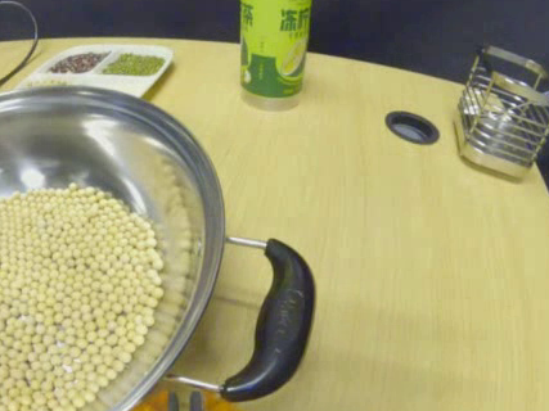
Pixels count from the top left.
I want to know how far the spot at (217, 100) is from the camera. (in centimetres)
approximately 40.4 centimetres
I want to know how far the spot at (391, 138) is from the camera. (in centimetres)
approximately 37.7 centimetres
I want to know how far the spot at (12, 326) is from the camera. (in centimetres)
approximately 18.1 centimetres
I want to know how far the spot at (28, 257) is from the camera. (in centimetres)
approximately 21.3 centimetres
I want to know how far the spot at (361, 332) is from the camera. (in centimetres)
approximately 22.6 centimetres
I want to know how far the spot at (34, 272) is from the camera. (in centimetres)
approximately 20.7 centimetres
